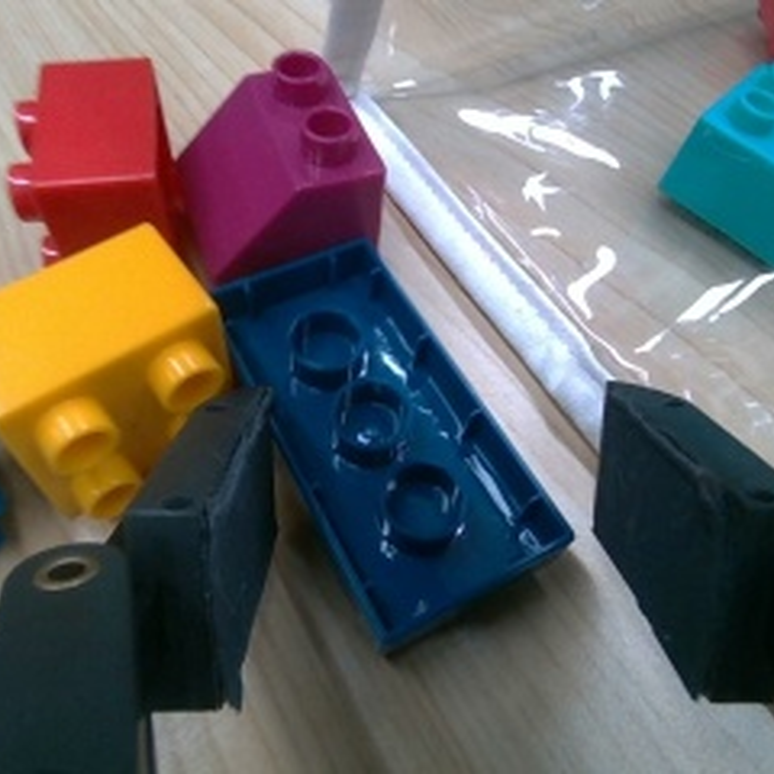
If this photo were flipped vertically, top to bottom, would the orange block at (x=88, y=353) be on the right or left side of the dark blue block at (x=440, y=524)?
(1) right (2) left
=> 2
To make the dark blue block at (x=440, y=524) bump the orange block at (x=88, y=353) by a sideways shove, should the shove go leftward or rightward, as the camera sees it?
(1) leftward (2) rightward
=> 1
